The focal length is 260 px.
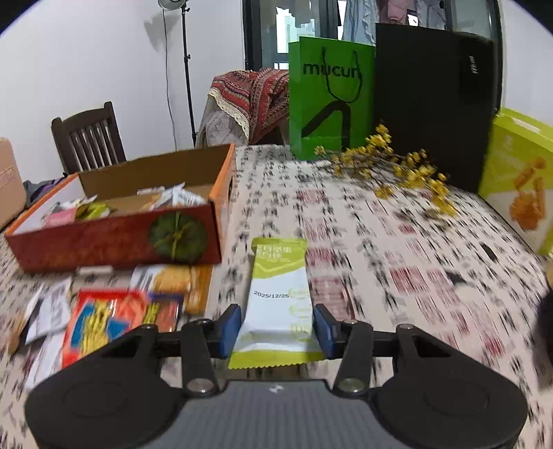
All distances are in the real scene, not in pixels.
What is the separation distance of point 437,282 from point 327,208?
17.7 centimetres

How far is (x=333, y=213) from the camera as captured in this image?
0.328 m

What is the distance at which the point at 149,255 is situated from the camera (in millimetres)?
236

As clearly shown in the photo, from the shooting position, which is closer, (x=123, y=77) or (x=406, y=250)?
(x=406, y=250)

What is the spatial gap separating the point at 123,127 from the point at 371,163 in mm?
1341

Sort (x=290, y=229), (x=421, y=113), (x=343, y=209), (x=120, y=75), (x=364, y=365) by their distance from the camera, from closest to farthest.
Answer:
(x=364, y=365), (x=290, y=229), (x=343, y=209), (x=421, y=113), (x=120, y=75)

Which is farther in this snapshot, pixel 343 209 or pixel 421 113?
pixel 421 113

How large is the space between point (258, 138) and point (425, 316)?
41.84 inches

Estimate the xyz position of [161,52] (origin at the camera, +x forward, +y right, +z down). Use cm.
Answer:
(127.6, -81.6, -139.2)

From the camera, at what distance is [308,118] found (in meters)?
0.465

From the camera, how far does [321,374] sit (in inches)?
6.04

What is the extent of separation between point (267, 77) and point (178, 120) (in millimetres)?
920

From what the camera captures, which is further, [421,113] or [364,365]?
[421,113]

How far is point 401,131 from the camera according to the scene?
0.434 m

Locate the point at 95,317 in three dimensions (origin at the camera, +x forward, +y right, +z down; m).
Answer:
(0.158, -0.141, 0.053)

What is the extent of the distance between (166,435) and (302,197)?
35.7 centimetres

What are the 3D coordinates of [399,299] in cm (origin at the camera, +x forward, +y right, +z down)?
(20.4, 10.7, 4.4)

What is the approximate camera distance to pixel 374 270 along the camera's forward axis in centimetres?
23.7

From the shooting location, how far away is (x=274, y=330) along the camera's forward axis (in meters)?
0.115

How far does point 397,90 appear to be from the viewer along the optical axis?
1.291 feet

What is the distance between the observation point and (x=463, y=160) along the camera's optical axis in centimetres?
37.9

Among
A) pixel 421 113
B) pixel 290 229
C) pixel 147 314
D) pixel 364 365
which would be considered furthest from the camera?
pixel 421 113

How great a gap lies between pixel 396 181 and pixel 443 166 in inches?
4.83
